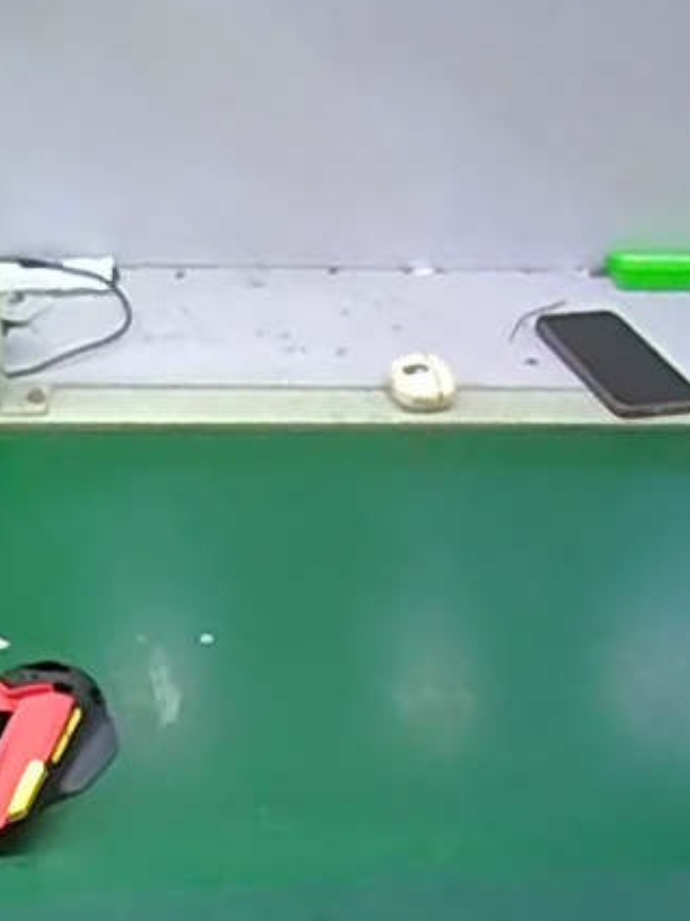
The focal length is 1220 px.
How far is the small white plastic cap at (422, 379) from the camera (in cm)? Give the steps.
Edges: (387, 384), (456, 384)
Actual span: about 5.1 cm
Span in the image = 456 - 387 = 69 px
Depth = focal length * actual span / span in the image = 1220 * 5.1 / 69 = 90.2 cm
